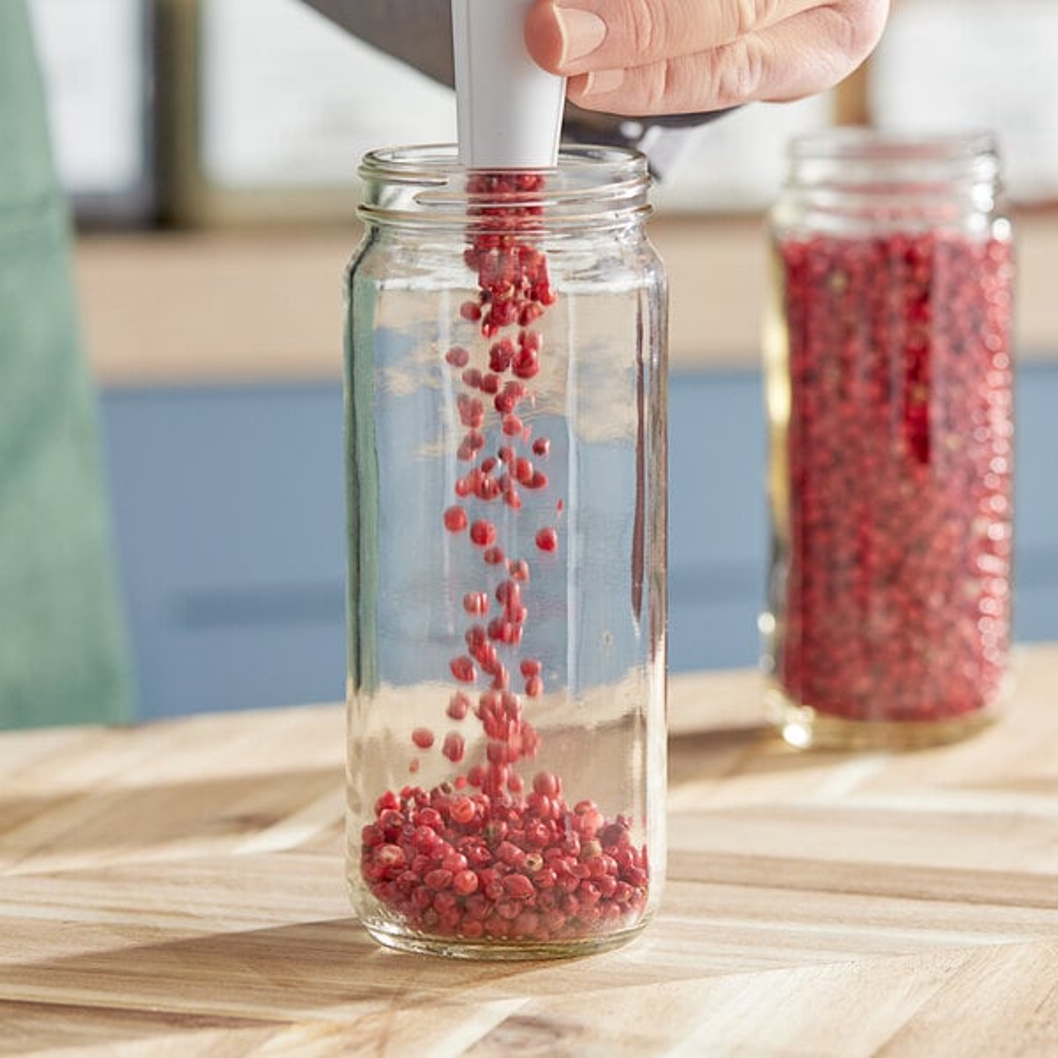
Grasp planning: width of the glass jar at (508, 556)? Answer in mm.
65 millimetres.

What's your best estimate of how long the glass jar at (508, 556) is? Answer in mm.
165 millimetres.

